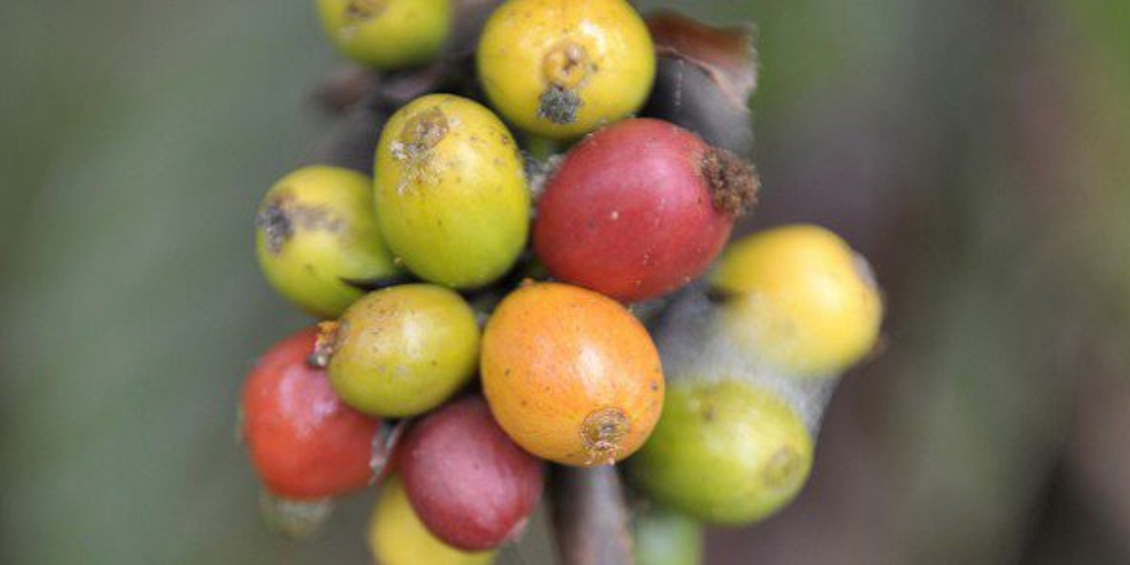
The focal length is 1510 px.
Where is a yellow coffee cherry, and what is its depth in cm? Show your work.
Pixel: (451, 191)
Opposite edges: (426, 96), (476, 285)
Size in the image = √((476 - 426)² + (285 - 96)²) = 196 px
Physical size ≈ 1.4 cm
Distance from the camera = focal length × physical size / size in the image = 1510 × 1.4 / 196 = 10.8 cm
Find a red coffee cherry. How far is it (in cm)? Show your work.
Pixel: (640, 209)
Opposite edges: (535, 249), (751, 168)
Size in the image = √((751 - 535)² + (249 - 168)²) = 231 px
Physical size ≈ 1.6 cm
Distance from the camera = focal length × physical size / size in the image = 1510 × 1.6 / 231 = 10.5 cm
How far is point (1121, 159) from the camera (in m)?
0.14
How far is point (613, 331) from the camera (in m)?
0.11
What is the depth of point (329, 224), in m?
0.11
